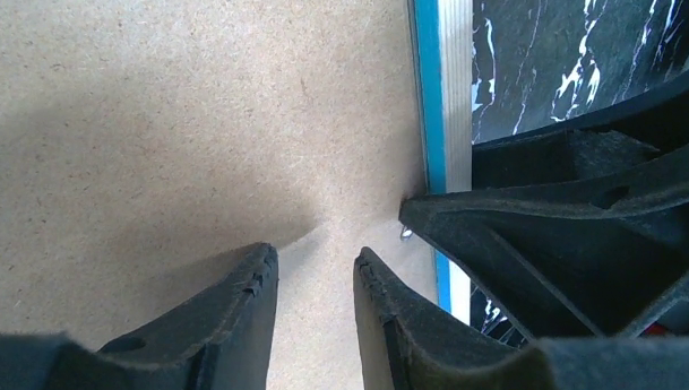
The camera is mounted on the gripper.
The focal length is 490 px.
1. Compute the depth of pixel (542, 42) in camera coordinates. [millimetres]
About 224 millimetres.
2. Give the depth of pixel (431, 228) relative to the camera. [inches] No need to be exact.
About 7 inches.
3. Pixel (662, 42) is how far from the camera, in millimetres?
About 337 millimetres.
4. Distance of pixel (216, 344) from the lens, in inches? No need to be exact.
About 3 inches.
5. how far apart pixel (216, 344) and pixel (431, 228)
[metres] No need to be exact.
About 0.12 metres.
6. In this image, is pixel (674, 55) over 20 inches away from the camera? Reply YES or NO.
NO.
